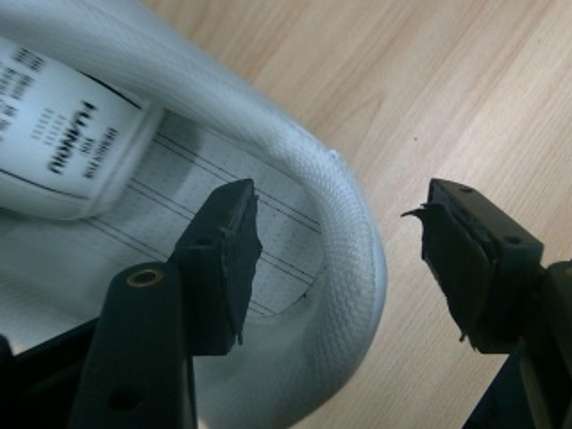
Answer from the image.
<question>Depth comparison between point (247, 240) and point (460, 54): which is farther?</question>
<answer>point (460, 54)</answer>
<question>Range to point (538, 72)? I need it in mm. Roughly is fine. Digits only.</question>
<answer>179</answer>
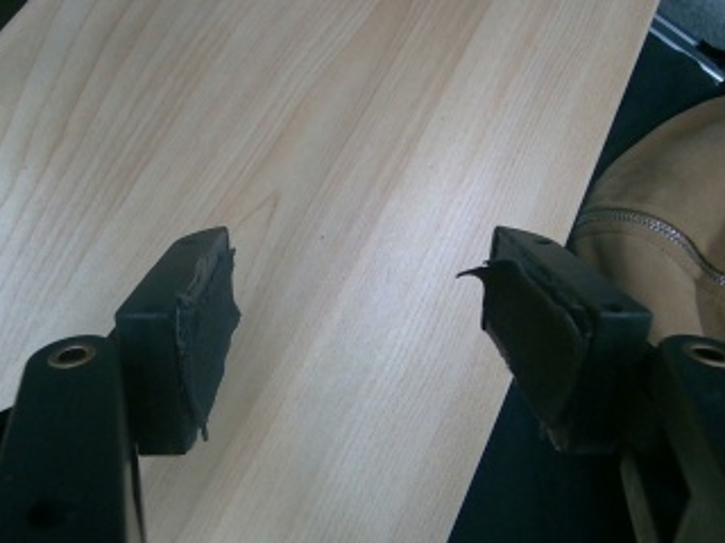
<question>Depth comparison between point (658, 75) and point (232, 478): which is farther?</question>
<answer>point (658, 75)</answer>
<question>Range to point (53, 75)? I need it in mm. Roughly is fine. Digits only.</question>
<answer>183</answer>
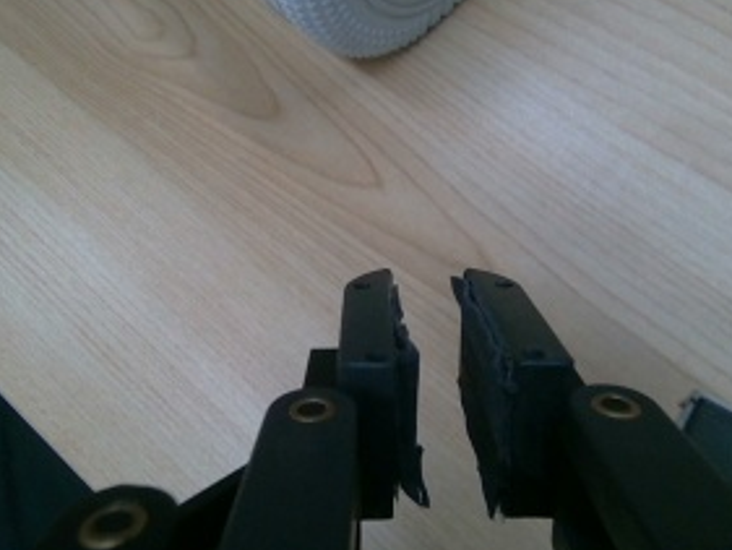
<question>Depth comparison between point (639, 188) and point (113, 32): which is farther?</question>
<answer>point (113, 32)</answer>
<question>Range to point (493, 87)? I need it in mm. Roughly is fine. Digits only.</question>
<answer>164</answer>
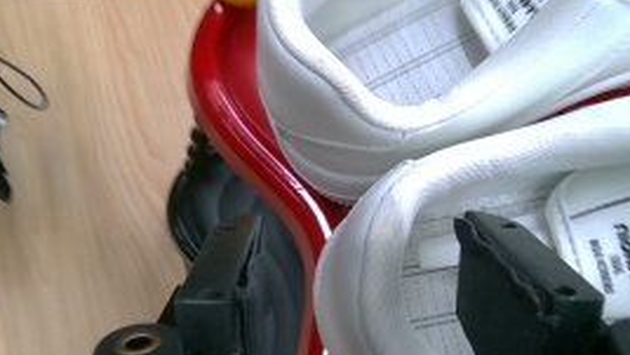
<question>Depth comparison between point (146, 8) and point (595, 304): which is farther?</question>
<answer>point (146, 8)</answer>
<question>Range to point (59, 311)? I need it in mm. Roughly is fine. Digits only.</question>
<answer>458</answer>
